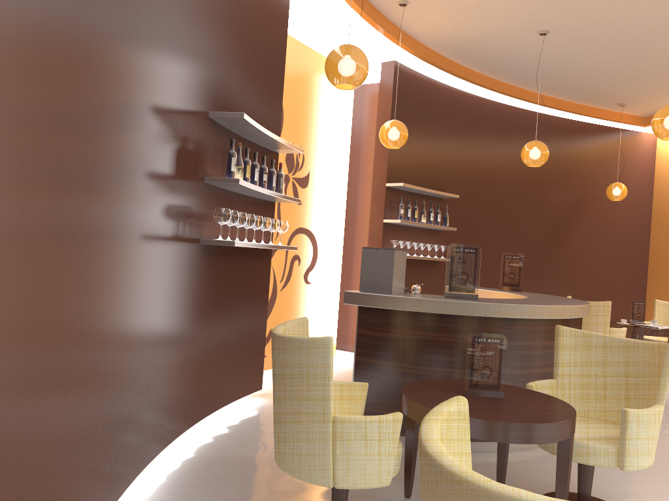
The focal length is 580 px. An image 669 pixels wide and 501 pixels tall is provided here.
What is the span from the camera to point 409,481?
3.22 metres

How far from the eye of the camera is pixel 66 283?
74.5 inches

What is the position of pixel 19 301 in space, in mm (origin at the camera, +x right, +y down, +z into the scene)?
(-798, 128, 1469)

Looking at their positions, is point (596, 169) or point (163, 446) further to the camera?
point (596, 169)

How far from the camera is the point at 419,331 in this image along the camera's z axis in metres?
4.19

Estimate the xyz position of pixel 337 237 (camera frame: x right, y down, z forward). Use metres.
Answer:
(0.04, -0.17, 7.67)

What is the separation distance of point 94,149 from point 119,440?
1.44 meters

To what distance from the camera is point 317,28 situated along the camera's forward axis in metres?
6.49

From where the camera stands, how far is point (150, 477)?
336 cm

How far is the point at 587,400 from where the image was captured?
143 inches

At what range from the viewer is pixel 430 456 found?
119 centimetres

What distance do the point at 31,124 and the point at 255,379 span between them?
3.93 m

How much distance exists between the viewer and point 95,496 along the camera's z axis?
247 cm

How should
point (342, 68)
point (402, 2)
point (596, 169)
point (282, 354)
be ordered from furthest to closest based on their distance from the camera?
point (596, 169), point (402, 2), point (342, 68), point (282, 354)

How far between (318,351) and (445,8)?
15.7 feet

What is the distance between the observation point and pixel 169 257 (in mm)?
3405

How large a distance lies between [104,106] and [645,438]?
3.05 meters

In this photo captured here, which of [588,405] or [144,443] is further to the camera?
[588,405]

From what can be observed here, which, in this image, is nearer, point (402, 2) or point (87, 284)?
point (87, 284)

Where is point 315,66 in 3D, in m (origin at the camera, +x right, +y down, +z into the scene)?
(-0.23, -2.23, 7.02)

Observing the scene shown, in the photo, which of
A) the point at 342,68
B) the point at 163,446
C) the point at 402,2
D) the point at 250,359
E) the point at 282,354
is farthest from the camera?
the point at 402,2

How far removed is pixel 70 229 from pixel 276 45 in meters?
3.63

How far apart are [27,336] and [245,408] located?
3.58 metres
